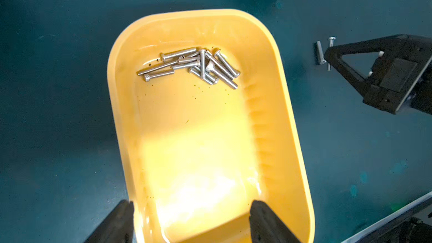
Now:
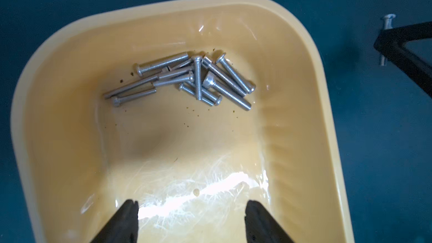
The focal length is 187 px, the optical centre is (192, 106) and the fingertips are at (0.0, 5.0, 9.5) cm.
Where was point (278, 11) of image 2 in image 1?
[255, 21]
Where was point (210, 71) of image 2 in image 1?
[211, 61]
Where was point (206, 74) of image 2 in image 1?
[208, 62]
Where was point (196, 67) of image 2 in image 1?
[202, 57]
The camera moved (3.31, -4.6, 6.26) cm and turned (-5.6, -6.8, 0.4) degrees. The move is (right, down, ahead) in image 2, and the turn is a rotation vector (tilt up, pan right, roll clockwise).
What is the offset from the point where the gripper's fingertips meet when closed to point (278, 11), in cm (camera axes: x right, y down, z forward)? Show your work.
In image 1: (255, 21)
Lens distortion: small, but non-square pixels can throw off triangulation
Estimated depth: about 10.0 cm
Right of the camera: about 4.6 cm
Down from the camera: about -4.8 cm
Offset = (right, down, depth) - fingertips = (4.6, -4.8, 10.0) - (0.0, 5.0, 9.5) = (4.6, -9.8, 0.5) cm
Between the fingers? no
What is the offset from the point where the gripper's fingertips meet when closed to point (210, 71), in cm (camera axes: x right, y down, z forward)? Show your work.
In image 1: (211, 61)
Lens distortion: small
With the camera's turn undone = (211, 61) rotated by (5.6, 6.8, -0.4) degrees = (234, 40)
Disparity in y = 40 - 71 = -31 px
Pixels from centre = 40 - 106 = -66 px
Depth = (focal length * move down - pixels from centre * move ahead) / disparity = (187 * (-4.6) - (-66) * 6.26) / (-31) = (-860.2 - (-413.16)) / (-31) = -447.04 / (-31) = 14.4 cm
Right of the camera: about 1.4 cm
Down from the camera: about -2.5 cm
Offset = (right, down, depth) - fingertips = (1.4, -2.5, 14.4) - (0.0, 5.0, 9.5) = (1.4, -7.5, 4.9) cm
Between the fingers? no
